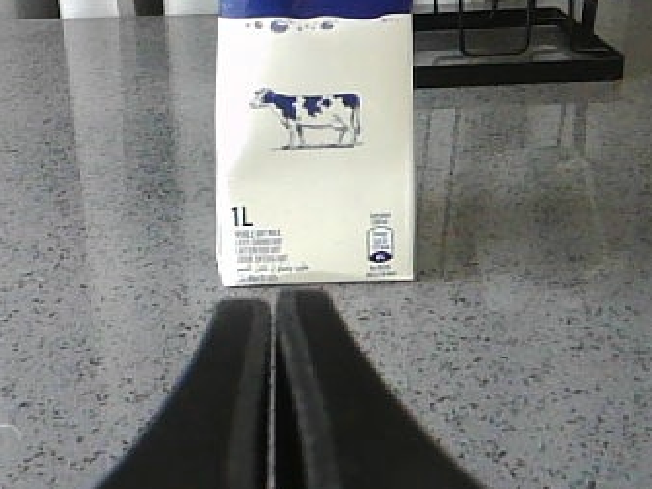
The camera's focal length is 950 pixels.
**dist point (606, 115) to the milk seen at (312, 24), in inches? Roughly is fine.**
Approximately 10in.

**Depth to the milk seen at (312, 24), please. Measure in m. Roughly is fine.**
Approximately 0.31m.

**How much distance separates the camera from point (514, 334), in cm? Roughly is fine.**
Approximately 34cm.

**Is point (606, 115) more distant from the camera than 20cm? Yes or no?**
Yes.

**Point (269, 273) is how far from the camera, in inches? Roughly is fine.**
Approximately 14in.

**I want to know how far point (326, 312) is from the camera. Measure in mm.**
Approximately 107mm.

